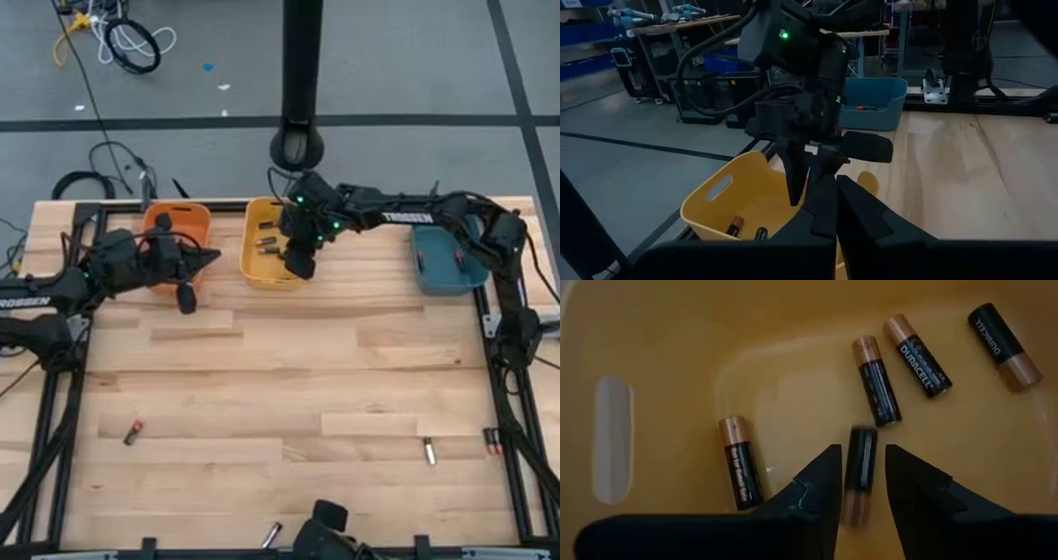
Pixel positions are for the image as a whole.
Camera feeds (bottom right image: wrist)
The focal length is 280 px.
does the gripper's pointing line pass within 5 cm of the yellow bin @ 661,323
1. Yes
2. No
2.
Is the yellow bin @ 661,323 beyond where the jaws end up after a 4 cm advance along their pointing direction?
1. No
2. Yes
1.
